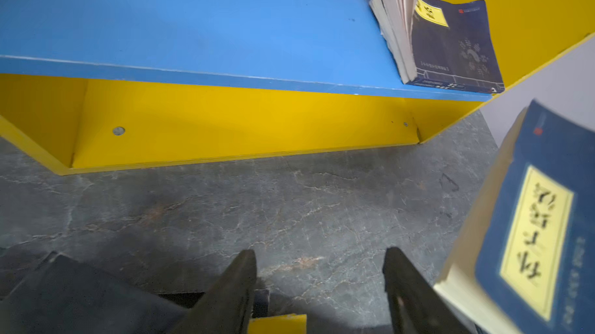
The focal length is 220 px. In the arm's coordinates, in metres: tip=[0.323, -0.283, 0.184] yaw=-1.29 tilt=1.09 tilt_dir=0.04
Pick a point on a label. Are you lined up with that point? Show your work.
Label: at (531, 263)
Where the gripper would land if lowered vertically: (246, 279)
Gap right in the image ~ 0.116 m
Gap up in the image ~ 0.000 m
Image right, in the arm's axes = (cos(yaw), sin(yaw)) = (cos(-1.29), sin(-1.29)) = (0.277, -0.961)
Image up, in the arm's axes = (-sin(yaw), cos(yaw)) = (0.961, 0.277)
Move = gap right * image right + gap up * image up = 0.116 * (0.277, -0.961) + 0.000 * (0.961, 0.277) = (0.032, -0.111) m
Target = tip + move = (0.323, -0.283) + (0.032, -0.111) = (0.355, -0.394) m
Length of the move = sqrt(0.032**2 + (-0.111)**2) = 0.116 m
Lined up (within 0.02 m)? 0.116 >= 0.02, so no
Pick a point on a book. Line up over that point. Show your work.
Book: at (437, 33)
Where the gripper would land if lowered vertically: (246, 279)
Gap right in the image ~ 0.165 m
Gap up in the image ~ 0.241 m
Image right, in the arm's axes = (cos(yaw), sin(yaw)) = (cos(-1.29), sin(-1.29)) = (0.277, -0.961)
Image up, in the arm's axes = (-sin(yaw), cos(yaw)) = (0.961, 0.277)
Move = gap right * image right + gap up * image up = 0.165 * (0.277, -0.961) + 0.241 * (0.961, 0.277) = (0.277, -0.092) m
Target = tip + move = (0.323, -0.283) + (0.277, -0.092) = (0.600, -0.375) m
Length of the move = sqrt(0.277**2 + (-0.092)**2) = 0.292 m
Lined up before moving (within 0.02 m)? 0.292 >= 0.02, so no
